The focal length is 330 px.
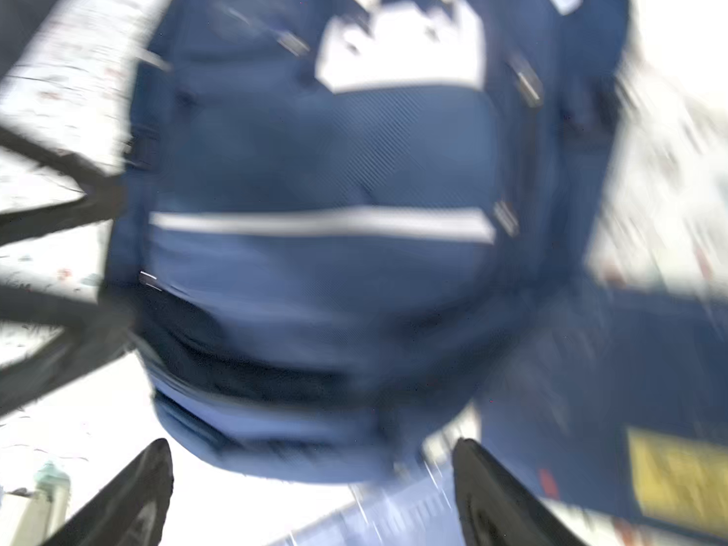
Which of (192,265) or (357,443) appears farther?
(192,265)

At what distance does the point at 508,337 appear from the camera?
0.751 feet

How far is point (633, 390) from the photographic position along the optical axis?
0.716ft

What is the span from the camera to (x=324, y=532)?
220 millimetres

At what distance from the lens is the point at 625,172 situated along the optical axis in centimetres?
26.2

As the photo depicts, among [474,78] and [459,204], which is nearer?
[459,204]

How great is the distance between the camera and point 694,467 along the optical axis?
20.3cm

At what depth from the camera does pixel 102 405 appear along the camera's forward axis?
25.4 centimetres

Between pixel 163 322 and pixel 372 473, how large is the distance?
6.47 inches

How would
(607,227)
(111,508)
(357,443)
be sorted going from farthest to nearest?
(607,227)
(357,443)
(111,508)

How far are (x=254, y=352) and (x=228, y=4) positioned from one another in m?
0.295

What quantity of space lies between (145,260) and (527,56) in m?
0.292

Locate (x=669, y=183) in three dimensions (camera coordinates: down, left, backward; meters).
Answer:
(-0.057, -0.203, -0.257)

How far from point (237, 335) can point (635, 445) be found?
9.34 inches

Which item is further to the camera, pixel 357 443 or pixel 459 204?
pixel 459 204

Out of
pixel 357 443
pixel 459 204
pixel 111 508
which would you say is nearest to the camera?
pixel 111 508

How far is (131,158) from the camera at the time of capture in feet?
0.812

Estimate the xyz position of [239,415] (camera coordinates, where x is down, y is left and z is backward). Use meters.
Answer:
(0.067, 0.063, -0.160)

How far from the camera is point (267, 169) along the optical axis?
0.743ft

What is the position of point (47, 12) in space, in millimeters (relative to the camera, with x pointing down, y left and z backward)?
(-349, 450, -404)

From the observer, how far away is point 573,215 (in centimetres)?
21.9

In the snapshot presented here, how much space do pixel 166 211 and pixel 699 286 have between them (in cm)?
35.9

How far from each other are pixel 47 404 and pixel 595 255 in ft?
1.487
